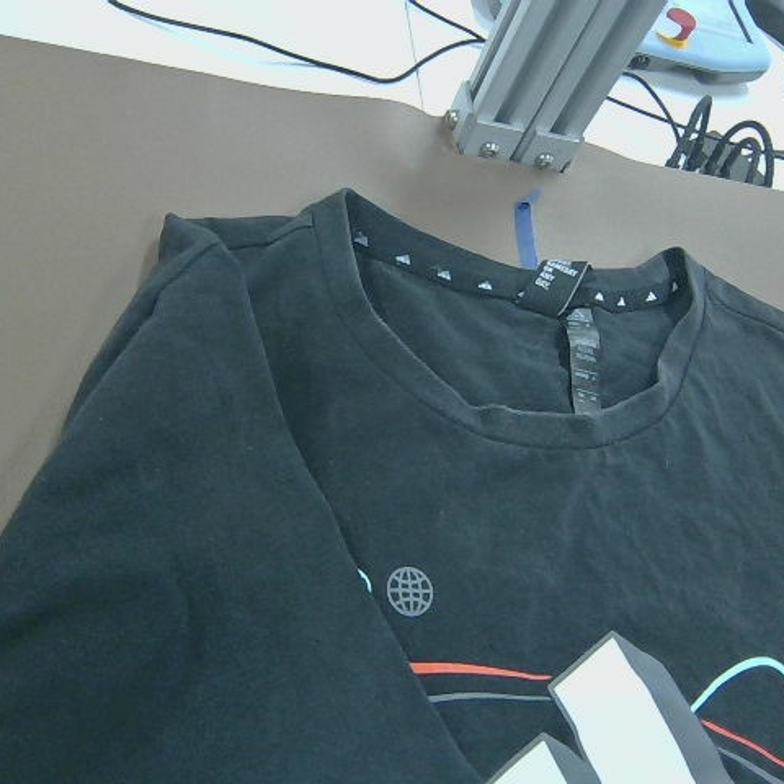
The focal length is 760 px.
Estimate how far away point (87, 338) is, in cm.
28.7
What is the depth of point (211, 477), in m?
0.256
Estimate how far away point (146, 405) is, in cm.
25.1
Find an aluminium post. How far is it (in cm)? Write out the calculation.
Position in the image: (531, 82)
Opposite edges: (491, 32), (603, 100)
Size in pixels = √((603 − 491)² + (100 − 32)²) = 131 px
Real size ≈ 6.5 cm
Depth = focal length × real size / size in pixels = 760 × 6.5 / 131 = 37.7 cm
